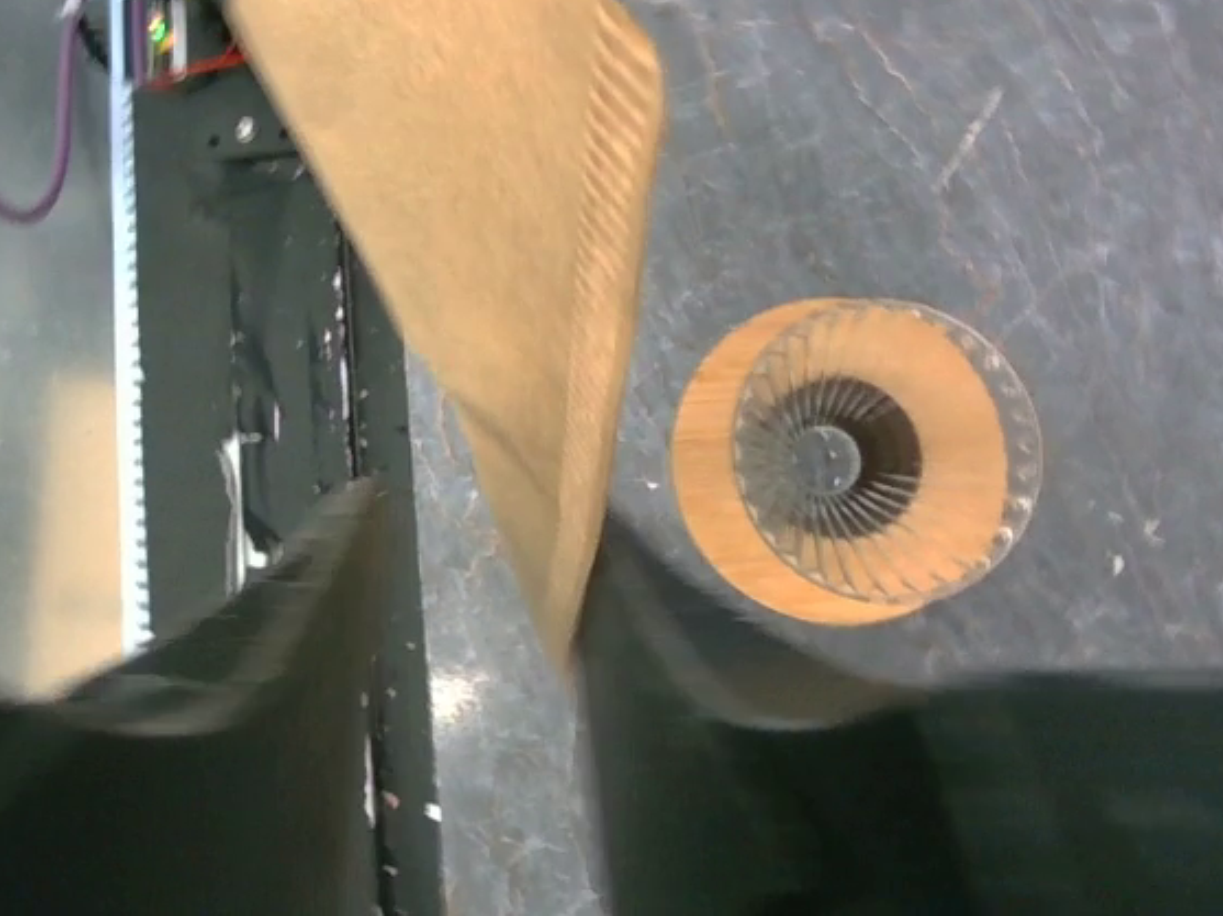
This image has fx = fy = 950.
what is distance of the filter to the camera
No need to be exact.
361 mm
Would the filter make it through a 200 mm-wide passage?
yes
